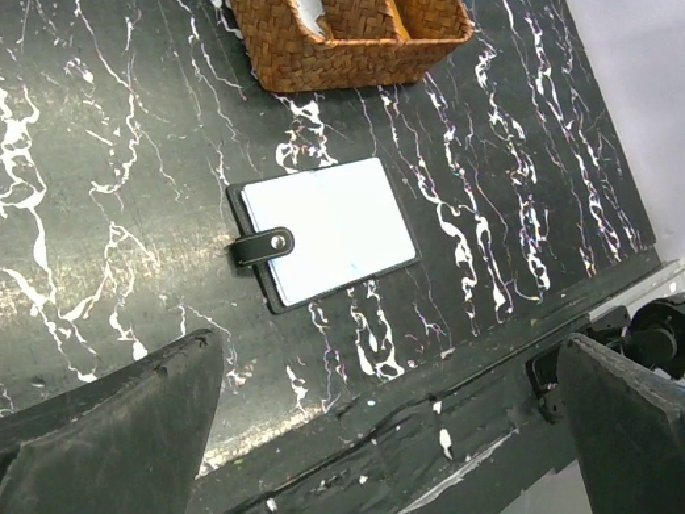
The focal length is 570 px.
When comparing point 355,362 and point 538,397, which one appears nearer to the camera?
point 355,362

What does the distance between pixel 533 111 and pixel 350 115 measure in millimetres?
276

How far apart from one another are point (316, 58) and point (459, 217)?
0.710ft

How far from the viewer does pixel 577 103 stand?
0.738 meters

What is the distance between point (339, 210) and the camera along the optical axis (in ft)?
1.585

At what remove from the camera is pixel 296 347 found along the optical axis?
43.9 cm

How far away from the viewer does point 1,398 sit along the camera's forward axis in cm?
33.9

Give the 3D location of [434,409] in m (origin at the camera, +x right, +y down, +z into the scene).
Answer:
(0.083, 0.136, 0.498)

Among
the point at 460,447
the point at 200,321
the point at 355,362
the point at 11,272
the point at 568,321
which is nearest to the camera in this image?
the point at 11,272

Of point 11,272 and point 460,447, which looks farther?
point 460,447

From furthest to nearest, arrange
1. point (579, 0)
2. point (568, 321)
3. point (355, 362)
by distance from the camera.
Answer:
point (579, 0)
point (568, 321)
point (355, 362)

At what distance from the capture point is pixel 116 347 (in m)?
0.376

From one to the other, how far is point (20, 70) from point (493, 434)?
0.474 meters

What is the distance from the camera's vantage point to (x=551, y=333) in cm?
60.0

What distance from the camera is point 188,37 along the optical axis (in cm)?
45.9

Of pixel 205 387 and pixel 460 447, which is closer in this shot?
pixel 205 387

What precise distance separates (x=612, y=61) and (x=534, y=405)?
0.517m

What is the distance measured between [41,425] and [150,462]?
0.028m

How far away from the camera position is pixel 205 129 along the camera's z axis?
0.447 metres

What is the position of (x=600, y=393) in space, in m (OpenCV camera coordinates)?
(0.054, 0.029, 0.114)

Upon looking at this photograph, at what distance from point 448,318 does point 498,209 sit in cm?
14.8

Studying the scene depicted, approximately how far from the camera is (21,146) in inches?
14.87

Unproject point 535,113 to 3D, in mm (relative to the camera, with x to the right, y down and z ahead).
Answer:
(237, -175, 679)
